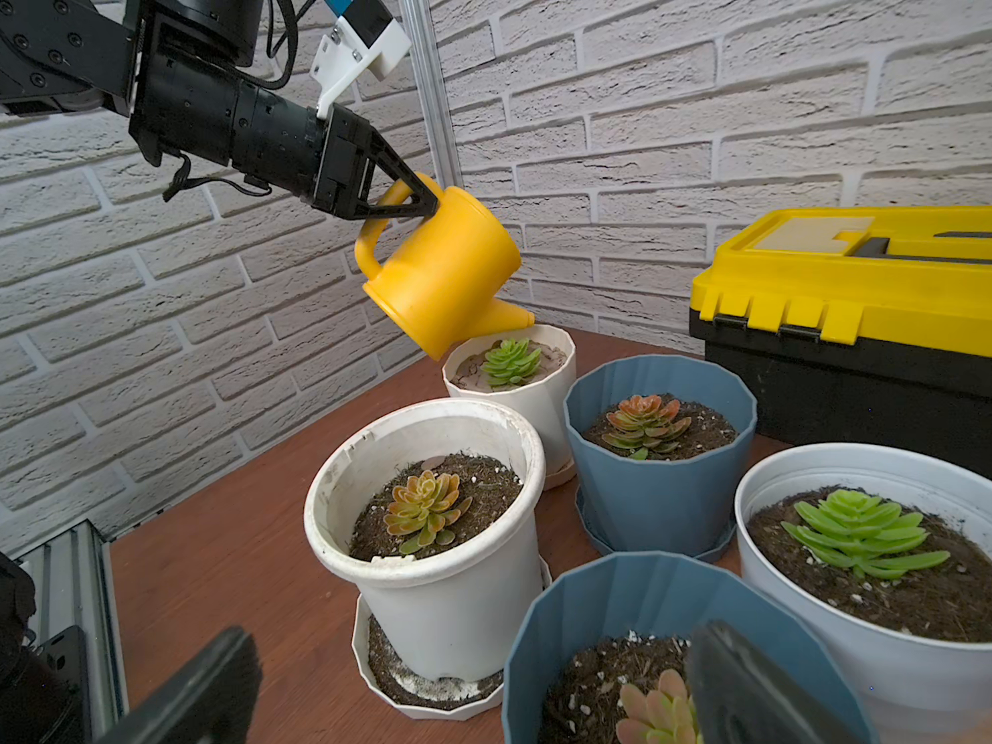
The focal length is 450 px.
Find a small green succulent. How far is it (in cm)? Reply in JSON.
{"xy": [857, 530], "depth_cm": 23.8}
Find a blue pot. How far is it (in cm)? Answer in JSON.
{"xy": [661, 503], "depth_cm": 31.4}
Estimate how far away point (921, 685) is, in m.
0.190
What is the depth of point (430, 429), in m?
0.389
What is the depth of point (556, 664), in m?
0.247
